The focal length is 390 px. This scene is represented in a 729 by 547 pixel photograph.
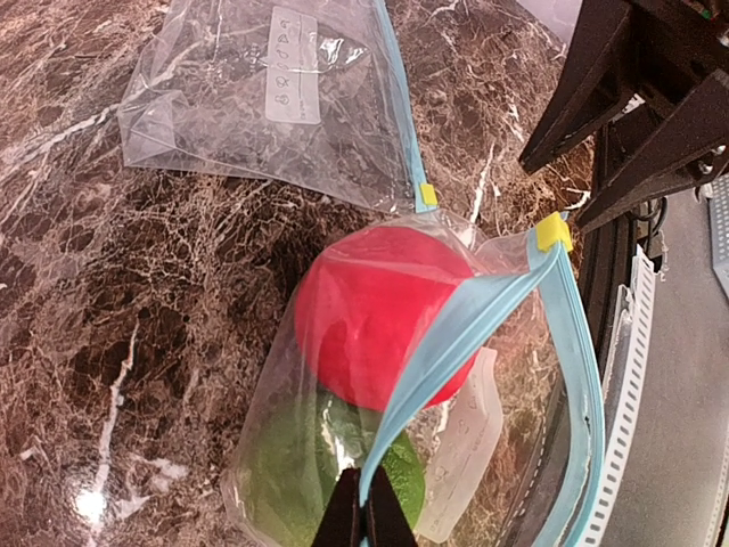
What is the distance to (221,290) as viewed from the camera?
18.2 cm

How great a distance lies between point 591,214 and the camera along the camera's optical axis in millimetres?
120

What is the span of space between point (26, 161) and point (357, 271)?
191 mm

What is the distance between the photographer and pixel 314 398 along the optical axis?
0.140 meters

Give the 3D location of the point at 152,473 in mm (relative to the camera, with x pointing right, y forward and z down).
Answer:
(-92, 146, 90)

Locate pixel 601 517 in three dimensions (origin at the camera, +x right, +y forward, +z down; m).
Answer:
(0.202, 0.231, 0.198)

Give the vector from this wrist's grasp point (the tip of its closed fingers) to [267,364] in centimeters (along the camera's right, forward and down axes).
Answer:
(-4.3, 8.4, -1.3)

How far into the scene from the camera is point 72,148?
16.7cm

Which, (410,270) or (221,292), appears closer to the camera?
(410,270)

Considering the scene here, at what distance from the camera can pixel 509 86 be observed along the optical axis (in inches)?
12.72

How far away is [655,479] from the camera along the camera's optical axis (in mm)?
269

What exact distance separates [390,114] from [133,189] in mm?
170

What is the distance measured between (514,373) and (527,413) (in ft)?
0.098

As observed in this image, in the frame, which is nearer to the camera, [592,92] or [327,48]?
[592,92]

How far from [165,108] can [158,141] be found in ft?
0.085

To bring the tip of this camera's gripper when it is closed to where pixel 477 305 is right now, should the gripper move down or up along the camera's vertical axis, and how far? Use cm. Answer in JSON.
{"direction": "up", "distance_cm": 4.6}

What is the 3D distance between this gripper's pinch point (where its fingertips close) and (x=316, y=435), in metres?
0.044

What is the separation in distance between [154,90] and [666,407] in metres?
0.517

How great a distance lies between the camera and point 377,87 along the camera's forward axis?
254 mm

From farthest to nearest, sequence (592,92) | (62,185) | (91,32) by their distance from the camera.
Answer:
1. (91,32)
2. (62,185)
3. (592,92)

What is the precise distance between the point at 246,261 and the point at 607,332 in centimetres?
28.9

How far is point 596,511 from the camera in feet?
0.757

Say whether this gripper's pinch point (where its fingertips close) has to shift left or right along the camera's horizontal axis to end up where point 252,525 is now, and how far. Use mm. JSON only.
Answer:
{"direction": "left", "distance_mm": 48}

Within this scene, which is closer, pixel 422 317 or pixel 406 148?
pixel 422 317

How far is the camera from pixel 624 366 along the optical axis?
0.280 m

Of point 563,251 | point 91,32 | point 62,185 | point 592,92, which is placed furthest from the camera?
point 91,32

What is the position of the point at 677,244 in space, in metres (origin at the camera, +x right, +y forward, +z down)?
(0.425, 0.392, -0.040)
